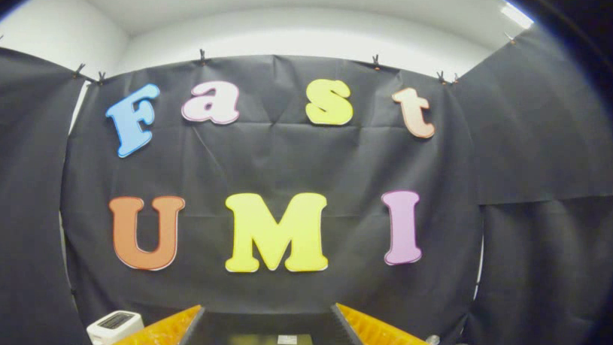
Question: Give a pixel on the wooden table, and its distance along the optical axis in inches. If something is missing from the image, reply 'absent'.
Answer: absent

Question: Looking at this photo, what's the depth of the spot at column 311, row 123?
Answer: 36.3 inches

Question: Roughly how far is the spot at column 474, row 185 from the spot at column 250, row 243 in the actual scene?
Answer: 39.6 inches

